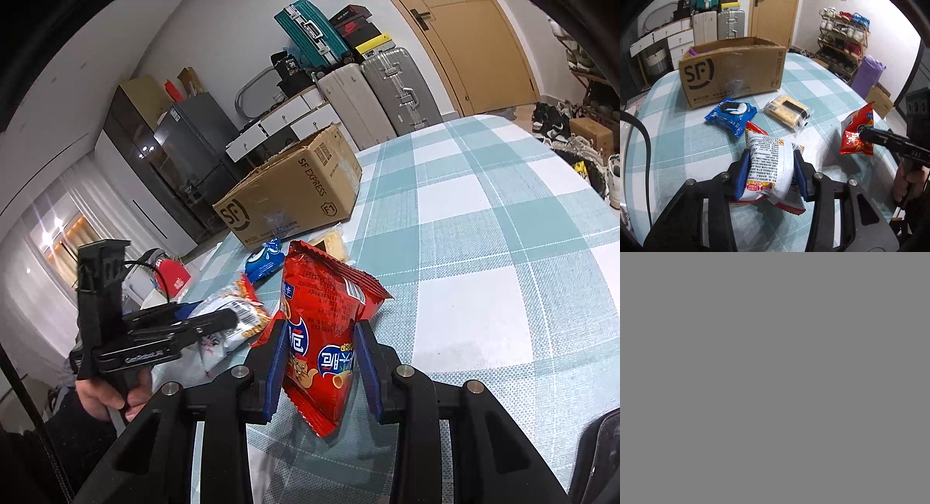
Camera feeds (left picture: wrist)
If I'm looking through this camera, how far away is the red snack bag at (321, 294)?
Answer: 4.4 in
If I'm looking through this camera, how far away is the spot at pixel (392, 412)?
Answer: 2.4 in
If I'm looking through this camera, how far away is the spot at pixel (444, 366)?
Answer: 4.5 in
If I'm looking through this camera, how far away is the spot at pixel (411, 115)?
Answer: 49.5 in
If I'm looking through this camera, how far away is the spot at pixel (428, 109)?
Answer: 46.9 in
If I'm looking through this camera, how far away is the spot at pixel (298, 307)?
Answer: 4.3 in
